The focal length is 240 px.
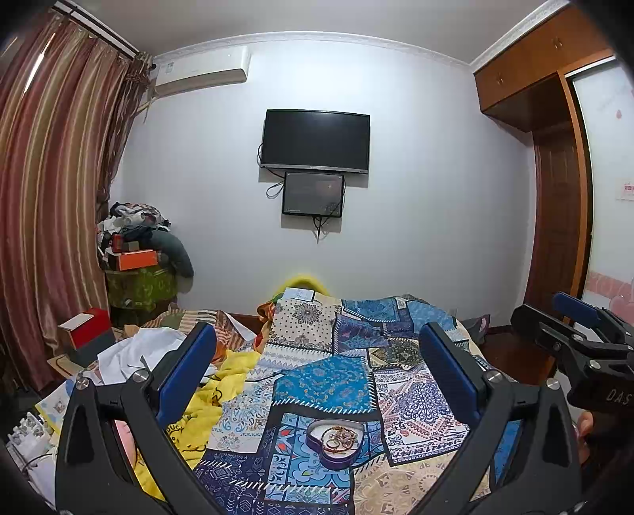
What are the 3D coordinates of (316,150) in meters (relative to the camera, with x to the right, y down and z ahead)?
(-0.011, -0.706, 1.530)

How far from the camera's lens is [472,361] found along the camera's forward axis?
81 mm

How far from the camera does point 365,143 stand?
152.7 cm

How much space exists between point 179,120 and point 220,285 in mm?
1413

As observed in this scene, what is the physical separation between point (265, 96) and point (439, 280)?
1.96 m

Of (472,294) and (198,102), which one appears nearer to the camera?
(198,102)

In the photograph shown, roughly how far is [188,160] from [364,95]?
143.1cm

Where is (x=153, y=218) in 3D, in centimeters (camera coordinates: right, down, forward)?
(-116.1, -26.5, 142.8)

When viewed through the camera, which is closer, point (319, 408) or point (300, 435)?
point (300, 435)

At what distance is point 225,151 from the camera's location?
5.218 feet

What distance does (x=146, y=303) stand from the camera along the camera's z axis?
126.6 cm

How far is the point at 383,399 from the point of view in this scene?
450 mm

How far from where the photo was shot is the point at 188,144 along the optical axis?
61.93 inches

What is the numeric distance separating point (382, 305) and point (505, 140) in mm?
1987

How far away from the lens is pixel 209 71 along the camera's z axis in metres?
1.33

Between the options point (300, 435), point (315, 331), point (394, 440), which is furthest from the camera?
point (315, 331)

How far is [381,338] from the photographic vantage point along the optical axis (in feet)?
2.70

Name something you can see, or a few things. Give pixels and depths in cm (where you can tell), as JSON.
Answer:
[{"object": "TV", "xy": [315, 141], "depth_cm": 152.1}, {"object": "green stand", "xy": [141, 287], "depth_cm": 125.1}, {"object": "wooden door", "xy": [555, 222]}, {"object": "purple heart-shaped tin", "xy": [337, 444], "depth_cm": 31.0}, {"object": "patchwork bedspread", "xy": [329, 380], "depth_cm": 51.3}, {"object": "striped curtain", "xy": [48, 198]}]
